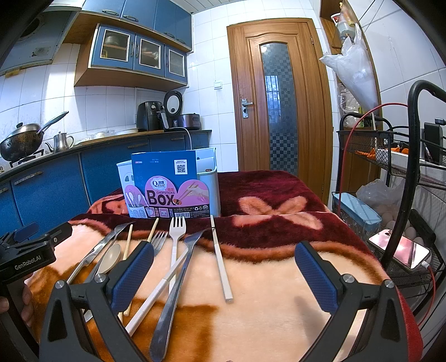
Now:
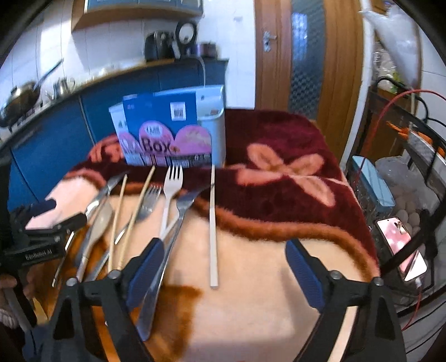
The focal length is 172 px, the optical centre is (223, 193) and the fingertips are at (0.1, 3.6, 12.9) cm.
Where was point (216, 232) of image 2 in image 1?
[223, 260]
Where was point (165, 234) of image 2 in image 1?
[175, 265]
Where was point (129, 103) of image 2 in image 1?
[137, 158]
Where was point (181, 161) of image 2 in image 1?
[183, 212]
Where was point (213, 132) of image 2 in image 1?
[210, 186]
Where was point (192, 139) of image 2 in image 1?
[192, 192]
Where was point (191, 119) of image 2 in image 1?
[192, 174]
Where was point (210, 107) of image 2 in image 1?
[205, 165]
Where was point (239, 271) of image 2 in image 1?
[249, 287]
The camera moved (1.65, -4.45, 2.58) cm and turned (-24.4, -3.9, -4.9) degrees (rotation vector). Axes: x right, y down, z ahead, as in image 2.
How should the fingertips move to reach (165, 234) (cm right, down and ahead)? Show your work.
In image 1: (175, 265)
Lens distortion: too large to triangulate
Depth by eye ≈ 15.8 cm
Right of the camera ≈ -5.7 cm
Down from the camera ≈ 4.0 cm
Offset = (right, down, depth) − fingertips = (-5.7, 4.0, 15.8) − (0.1, 3.6, 12.9) = (-5.8, 0.4, 2.9) cm
Between the fingers? no
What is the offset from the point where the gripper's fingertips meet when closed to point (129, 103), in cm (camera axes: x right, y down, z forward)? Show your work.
In image 1: (137, 158)
Lens distortion: too large to triangulate
Depth by eye ≈ 19.3 cm
Right of the camera ≈ -13.5 cm
Down from the camera ≈ -12.9 cm
Offset = (right, down, depth) − fingertips = (-13.5, -12.9, 19.3) − (0.1, 3.6, 12.9) = (-13.6, -16.5, 6.4) cm
Between the fingers? no
